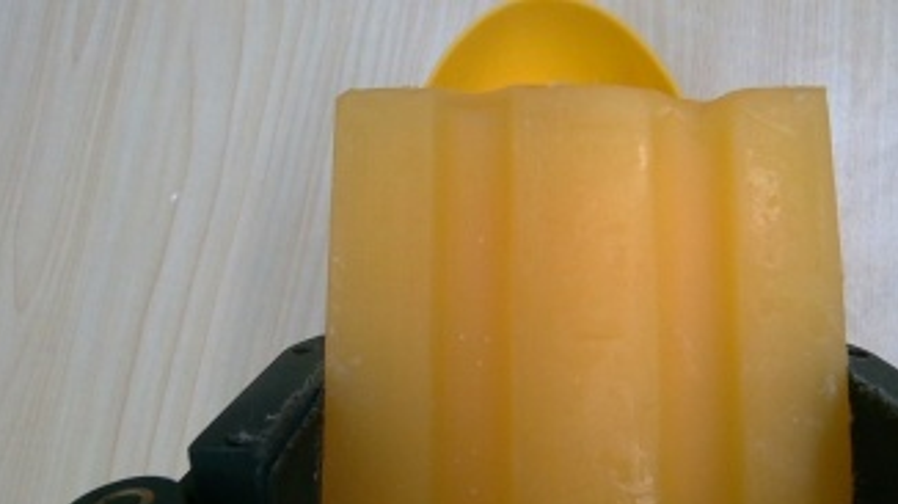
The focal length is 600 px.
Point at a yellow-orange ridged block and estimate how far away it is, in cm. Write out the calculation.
Location: (588, 450)
Edge pixels: (326, 373), (844, 373)
Span in the image = 844 - 326 = 518 px
Real span ~ 6.7 cm
Distance from the camera = focal length * real span / span in the image = 600 * 6.7 / 518 = 7.8 cm
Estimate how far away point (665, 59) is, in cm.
20.6
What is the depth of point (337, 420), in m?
0.077
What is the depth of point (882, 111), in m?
0.194
